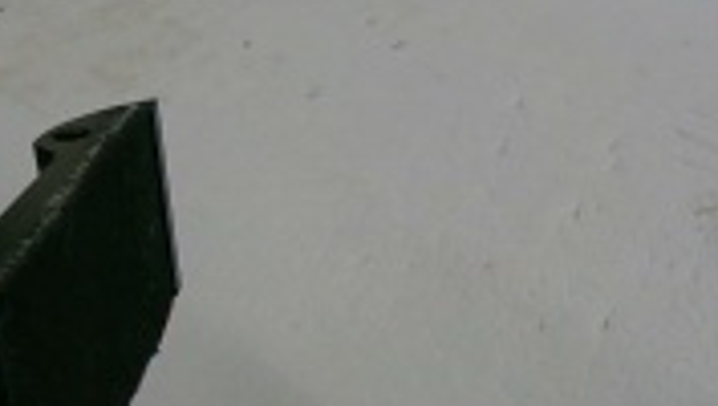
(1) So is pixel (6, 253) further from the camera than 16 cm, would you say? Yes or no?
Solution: no
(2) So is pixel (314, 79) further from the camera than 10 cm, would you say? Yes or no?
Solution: yes
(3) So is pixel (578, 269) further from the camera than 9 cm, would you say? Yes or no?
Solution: yes
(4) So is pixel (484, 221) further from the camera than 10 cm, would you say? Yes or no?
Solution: yes
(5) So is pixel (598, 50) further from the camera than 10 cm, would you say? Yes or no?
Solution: yes
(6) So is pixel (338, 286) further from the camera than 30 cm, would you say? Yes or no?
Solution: no
